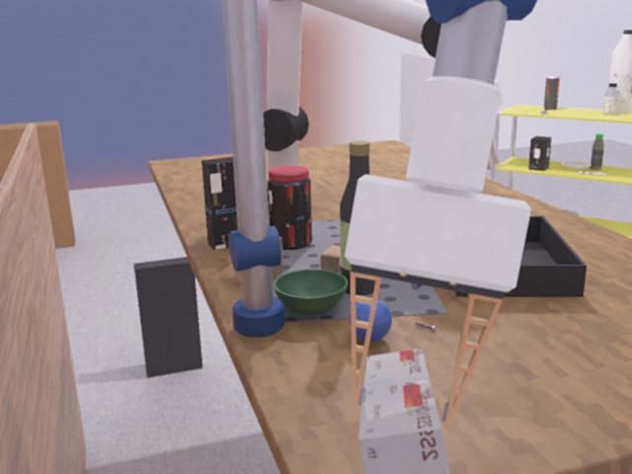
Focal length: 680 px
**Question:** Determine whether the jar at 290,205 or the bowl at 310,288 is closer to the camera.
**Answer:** The bowl

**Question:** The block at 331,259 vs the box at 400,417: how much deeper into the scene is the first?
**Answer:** Approx. 723 millimeters

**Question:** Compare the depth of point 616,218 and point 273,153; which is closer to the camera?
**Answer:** Point 273,153

